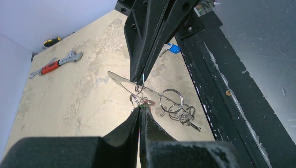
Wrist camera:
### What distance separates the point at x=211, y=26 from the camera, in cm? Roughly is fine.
40 centimeters.

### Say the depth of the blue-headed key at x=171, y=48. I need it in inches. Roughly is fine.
It's about 17 inches away.

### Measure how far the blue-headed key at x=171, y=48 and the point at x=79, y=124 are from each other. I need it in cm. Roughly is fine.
35 centimeters

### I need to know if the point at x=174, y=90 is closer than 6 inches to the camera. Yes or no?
no

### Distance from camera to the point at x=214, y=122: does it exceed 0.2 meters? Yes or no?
yes

